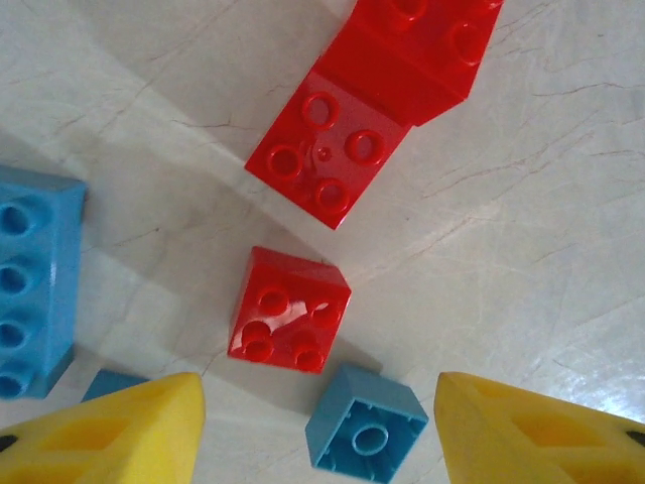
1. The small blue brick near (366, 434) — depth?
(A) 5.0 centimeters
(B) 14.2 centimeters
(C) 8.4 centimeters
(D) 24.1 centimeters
B
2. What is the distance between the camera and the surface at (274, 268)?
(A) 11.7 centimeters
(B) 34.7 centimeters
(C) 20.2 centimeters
A
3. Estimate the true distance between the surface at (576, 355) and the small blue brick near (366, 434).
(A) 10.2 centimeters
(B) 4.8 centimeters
A
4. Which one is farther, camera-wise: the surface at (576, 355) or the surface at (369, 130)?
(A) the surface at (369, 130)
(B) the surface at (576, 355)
B
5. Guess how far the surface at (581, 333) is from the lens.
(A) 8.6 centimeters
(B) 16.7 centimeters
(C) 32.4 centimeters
B
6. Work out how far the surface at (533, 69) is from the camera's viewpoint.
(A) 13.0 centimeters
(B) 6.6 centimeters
A
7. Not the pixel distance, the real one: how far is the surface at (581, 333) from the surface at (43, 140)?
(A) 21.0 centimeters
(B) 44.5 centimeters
A
